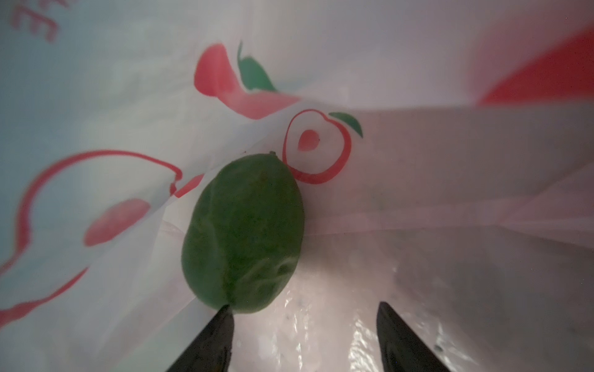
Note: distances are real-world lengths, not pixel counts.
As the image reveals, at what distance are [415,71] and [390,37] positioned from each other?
0.025 m

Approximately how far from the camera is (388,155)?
0.114 m

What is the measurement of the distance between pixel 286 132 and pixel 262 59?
6.8cm

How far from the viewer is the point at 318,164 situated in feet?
0.452

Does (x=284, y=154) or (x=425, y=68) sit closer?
(x=425, y=68)

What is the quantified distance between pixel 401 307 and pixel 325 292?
0.143ft

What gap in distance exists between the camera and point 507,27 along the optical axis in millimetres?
90

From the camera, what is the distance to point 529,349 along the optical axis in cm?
8.3

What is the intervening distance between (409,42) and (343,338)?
6.32 inches

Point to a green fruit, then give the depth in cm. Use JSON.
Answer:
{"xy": [244, 232], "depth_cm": 10.0}

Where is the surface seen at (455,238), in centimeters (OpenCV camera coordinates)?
(7.3, 2.0, 9.7)

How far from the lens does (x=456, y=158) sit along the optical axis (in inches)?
3.85

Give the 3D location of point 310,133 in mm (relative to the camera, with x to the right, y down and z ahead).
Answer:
(8, -36, 142)

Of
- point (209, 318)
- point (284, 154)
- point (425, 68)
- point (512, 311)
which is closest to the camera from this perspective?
point (512, 311)

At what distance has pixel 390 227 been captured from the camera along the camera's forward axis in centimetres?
11.2

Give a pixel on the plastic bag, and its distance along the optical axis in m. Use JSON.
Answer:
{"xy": [450, 154], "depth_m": 0.099}

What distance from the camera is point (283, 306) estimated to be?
0.151 meters

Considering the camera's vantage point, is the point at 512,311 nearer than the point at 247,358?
Yes

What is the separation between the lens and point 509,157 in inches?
3.46
